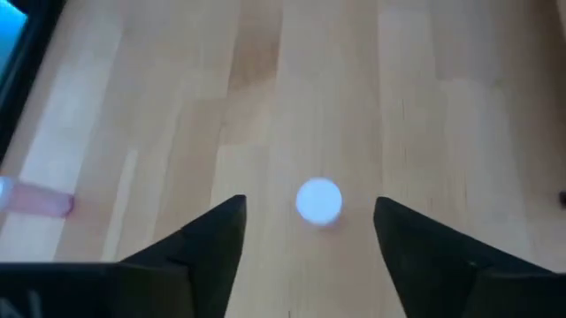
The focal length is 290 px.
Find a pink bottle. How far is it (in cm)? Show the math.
Position in the image: (26, 198)
Endpoints: (34, 213), (37, 185)
Size in the image = sqrt((37 - 34)**2 + (213 - 185)**2) = 28 px
Real size ~ 2.3 cm
Distance = focal length * real size / size in the image = 290 * 2.3 / 28 = 23.8 cm
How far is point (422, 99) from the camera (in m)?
0.236
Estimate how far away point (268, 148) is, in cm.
24.8
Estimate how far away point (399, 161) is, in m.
0.224
